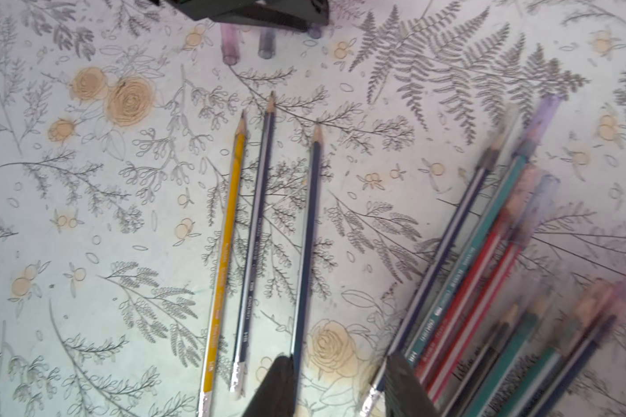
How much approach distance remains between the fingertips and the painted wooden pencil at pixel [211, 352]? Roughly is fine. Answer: About 6 cm
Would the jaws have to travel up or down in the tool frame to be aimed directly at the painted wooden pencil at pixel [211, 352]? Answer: Down
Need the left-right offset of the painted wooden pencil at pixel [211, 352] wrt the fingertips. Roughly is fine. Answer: Left: 8 cm
